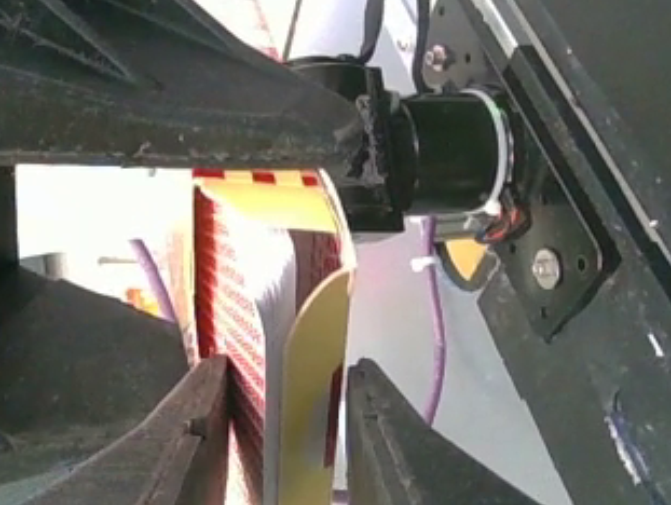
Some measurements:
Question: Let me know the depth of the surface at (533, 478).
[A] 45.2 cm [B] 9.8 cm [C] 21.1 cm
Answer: [A] 45.2 cm

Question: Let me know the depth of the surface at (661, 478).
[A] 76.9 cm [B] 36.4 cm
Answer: [B] 36.4 cm

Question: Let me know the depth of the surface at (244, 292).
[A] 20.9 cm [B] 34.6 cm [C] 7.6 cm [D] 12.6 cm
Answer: [D] 12.6 cm

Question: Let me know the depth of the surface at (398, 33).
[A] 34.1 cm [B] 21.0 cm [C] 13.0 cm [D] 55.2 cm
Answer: [D] 55.2 cm

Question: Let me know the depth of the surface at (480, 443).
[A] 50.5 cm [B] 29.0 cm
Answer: [A] 50.5 cm

